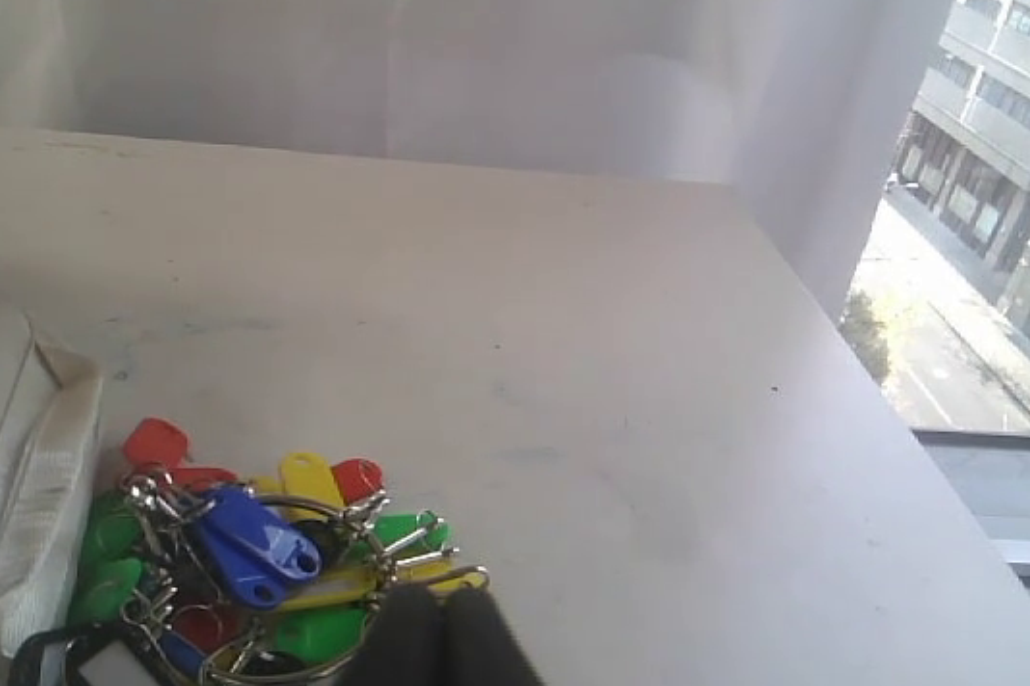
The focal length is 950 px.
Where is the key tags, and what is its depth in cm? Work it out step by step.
Pixel: (242, 561)
Edge pixels: (213, 509), (291, 586)
Size in pixels = sqrt((291 - 213)^2 + (586 - 509)^2) = 110 px
Real size ≈ 3.9 cm
Distance from the camera = focal length * real size / size in pixels = 950 * 3.9 / 110 = 33.7 cm
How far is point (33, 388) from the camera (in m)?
0.37
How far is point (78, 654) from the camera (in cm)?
29.8
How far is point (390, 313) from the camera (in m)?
0.53
